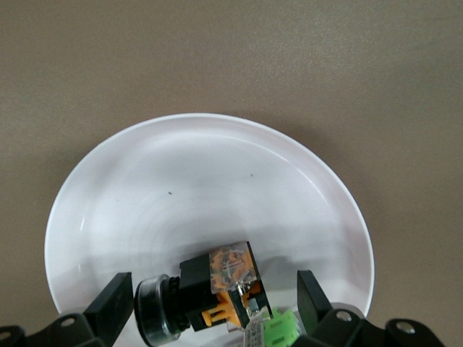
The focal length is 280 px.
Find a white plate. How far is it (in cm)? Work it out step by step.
Pixel: (217, 181)
Edges: (52, 212), (361, 215)
Size in pixels = √((361 − 52)² + (215 − 212)²) = 309 px
Real size ≈ 16.9 cm
Distance from the camera = focal length × real size / size in pixels = 280 × 16.9 / 309 = 15.3 cm
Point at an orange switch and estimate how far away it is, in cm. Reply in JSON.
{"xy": [210, 289], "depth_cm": 13.9}
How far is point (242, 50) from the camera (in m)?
0.147
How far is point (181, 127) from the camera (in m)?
0.149
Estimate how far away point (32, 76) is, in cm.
15.8
